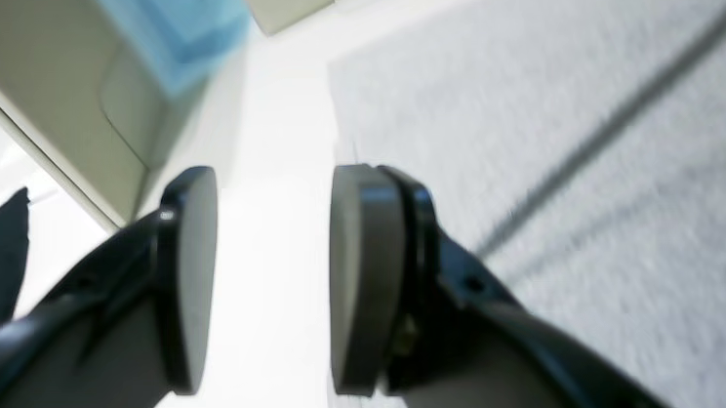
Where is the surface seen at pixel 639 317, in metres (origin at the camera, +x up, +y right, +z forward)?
(-0.053, 0.126, 0.259)

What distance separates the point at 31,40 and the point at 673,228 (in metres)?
0.480

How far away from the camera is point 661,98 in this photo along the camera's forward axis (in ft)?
1.146

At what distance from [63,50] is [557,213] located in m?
0.434

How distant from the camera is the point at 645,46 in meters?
0.377

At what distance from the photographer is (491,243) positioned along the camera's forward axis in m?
0.318

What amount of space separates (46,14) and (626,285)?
493mm

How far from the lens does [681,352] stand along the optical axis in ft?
0.789

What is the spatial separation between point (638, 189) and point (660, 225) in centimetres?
2.8

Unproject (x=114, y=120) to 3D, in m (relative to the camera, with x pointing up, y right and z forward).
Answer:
(0.084, -0.249, 0.508)

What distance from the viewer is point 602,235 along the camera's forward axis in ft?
0.987

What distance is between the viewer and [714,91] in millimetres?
338

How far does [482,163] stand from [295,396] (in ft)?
0.627

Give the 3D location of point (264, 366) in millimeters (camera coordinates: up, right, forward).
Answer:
(-106, -65, 337)

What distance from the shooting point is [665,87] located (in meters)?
0.352

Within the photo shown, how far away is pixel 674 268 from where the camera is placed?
0.270 meters

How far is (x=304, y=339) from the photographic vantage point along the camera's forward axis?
1.110ft
